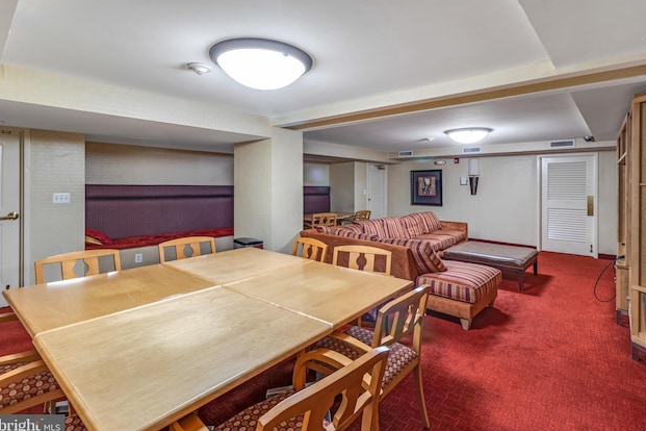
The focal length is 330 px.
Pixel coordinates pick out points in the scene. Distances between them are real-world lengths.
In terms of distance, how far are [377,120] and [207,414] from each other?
3047 mm

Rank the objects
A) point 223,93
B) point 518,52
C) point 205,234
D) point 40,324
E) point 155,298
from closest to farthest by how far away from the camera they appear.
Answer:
1. point 40,324
2. point 155,298
3. point 518,52
4. point 223,93
5. point 205,234

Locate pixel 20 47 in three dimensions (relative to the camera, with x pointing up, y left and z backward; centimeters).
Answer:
(105, 188, -208)

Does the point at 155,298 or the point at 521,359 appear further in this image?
the point at 521,359

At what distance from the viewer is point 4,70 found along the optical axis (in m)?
2.40

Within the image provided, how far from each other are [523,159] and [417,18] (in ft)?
19.8

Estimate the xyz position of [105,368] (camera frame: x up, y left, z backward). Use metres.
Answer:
(-0.49, 0.71, -1.08)

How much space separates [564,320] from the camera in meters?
3.16

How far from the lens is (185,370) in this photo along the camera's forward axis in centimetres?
107

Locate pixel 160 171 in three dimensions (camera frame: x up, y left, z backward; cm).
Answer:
(68, 248, -508)

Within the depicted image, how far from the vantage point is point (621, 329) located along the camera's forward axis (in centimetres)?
292

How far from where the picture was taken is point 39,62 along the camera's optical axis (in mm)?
2346

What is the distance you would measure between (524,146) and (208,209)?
223 inches

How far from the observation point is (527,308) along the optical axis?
348 cm

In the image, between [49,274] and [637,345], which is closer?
[637,345]

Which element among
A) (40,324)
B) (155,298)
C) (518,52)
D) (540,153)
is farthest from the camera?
(540,153)

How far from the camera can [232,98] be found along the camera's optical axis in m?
3.27

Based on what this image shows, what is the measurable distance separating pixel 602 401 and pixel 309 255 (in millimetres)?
2326

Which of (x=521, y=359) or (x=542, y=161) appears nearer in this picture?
(x=521, y=359)

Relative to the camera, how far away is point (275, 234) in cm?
429

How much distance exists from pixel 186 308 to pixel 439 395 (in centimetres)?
159

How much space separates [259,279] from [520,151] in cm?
579

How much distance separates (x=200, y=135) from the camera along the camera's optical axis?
13.0ft
